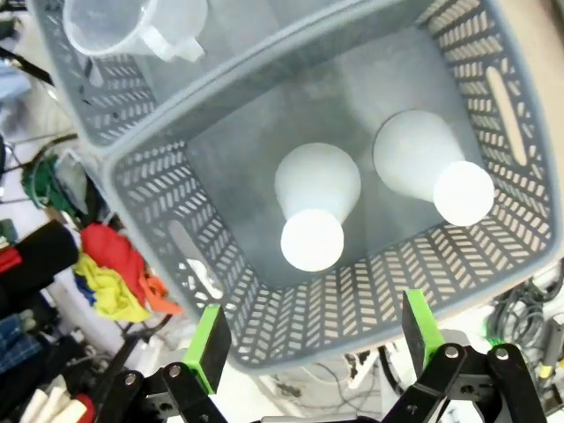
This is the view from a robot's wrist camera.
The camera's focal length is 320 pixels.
1. The surface at x=378, y=40 from the surface at x=407, y=250, distance (meters)? Just the number.
0.210
2. Which one is more distant from the lens: the surface at x=550, y=294 or the surface at x=161, y=136?
surface at x=550, y=294
3. i need the depth for the surface at x=140, y=231
Use meters. Just the number.
0.231
4. Would the surface at x=217, y=285 be farther from the viewpoint than the surface at x=148, y=366?
no
5. Need to know the nearer one: the surface at x=407, y=250 or the surface at x=378, y=40.
surface at x=378, y=40
